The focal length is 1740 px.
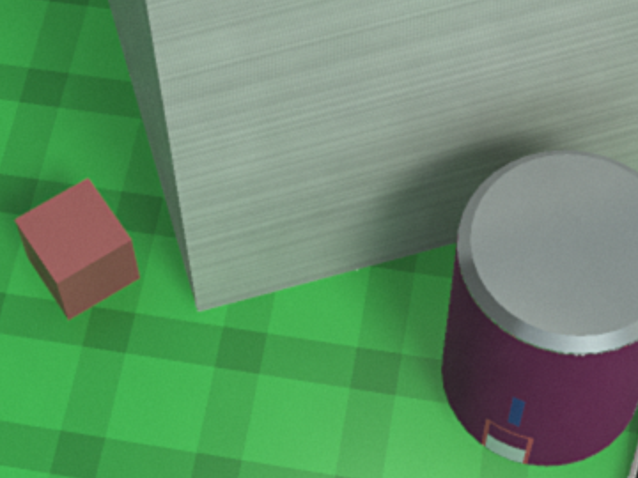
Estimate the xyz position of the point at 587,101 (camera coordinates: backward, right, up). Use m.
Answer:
(-0.621, 0.095, 0.049)

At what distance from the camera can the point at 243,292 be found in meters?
0.674

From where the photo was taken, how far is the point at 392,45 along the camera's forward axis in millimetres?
551

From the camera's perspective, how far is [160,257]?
68.8 cm

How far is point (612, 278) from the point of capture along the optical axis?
0.560 meters

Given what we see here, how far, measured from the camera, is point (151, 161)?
70.9 cm

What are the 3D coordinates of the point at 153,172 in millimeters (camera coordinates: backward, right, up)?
(-706, -67, 27)

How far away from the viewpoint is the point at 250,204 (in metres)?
0.615

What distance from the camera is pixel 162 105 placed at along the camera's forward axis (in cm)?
55.0

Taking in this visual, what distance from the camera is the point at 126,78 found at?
0.727 meters
